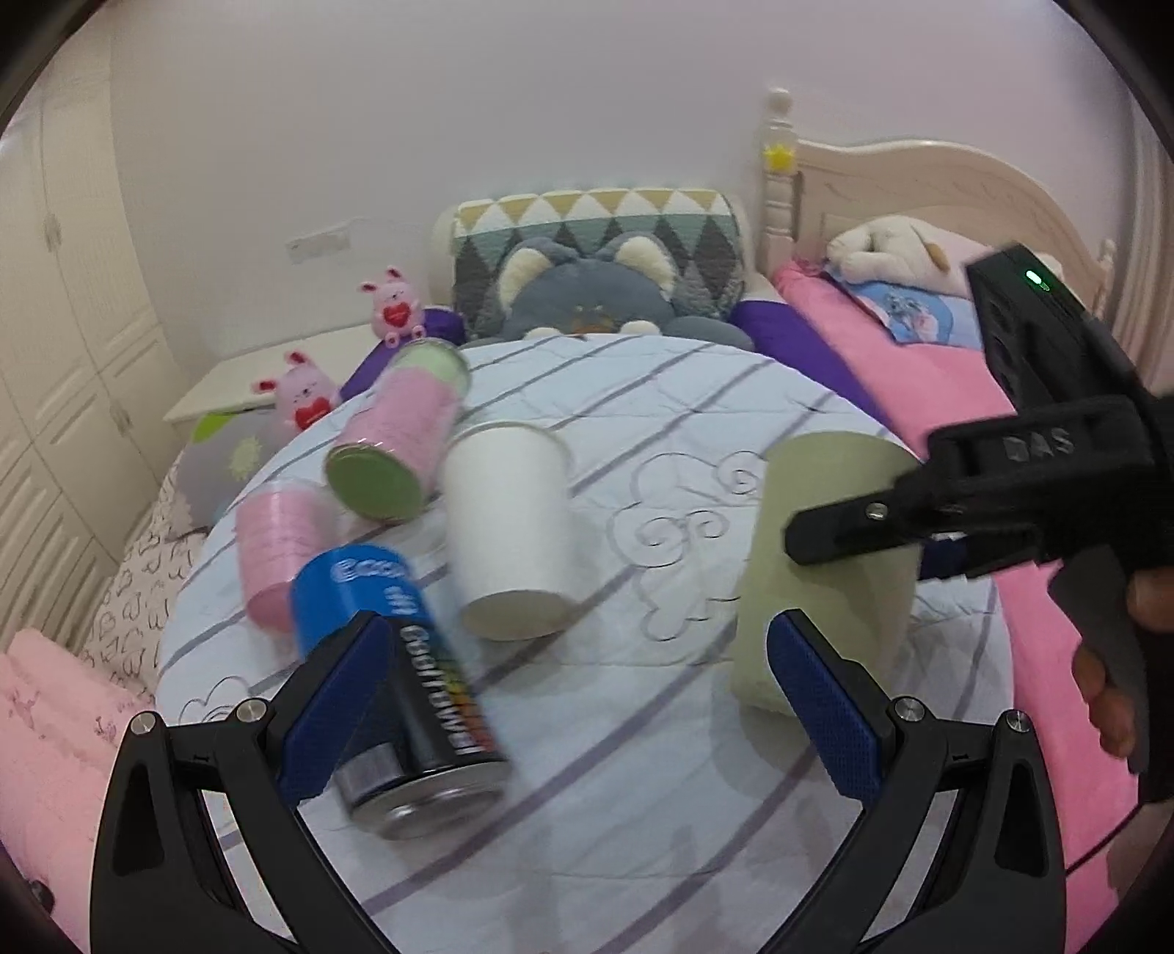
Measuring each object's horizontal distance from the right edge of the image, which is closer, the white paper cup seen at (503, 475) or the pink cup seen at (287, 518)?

the white paper cup

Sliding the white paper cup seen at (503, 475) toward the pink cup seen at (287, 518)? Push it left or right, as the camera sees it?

left

